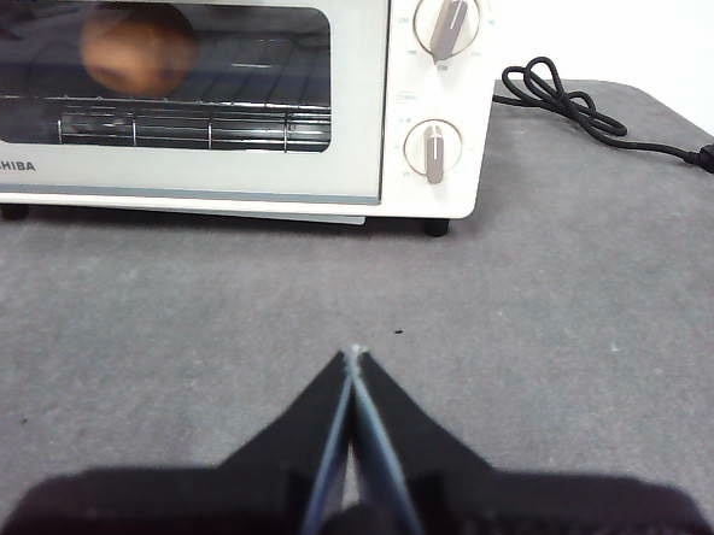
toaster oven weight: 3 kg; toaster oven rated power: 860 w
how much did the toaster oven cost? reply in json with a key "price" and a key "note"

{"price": null, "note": "can't tell the price from the photo"}

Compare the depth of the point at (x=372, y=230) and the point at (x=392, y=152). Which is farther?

The point at (x=372, y=230)

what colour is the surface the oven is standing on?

the surface is grey.

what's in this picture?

a white toaster oven with a round orange-brown item visible behind its glass door sits on a grey surface with a black cord behind it, and a dark gripper is in the foreground.

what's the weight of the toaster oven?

3 kg

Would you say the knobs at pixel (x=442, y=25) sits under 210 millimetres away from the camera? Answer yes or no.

No

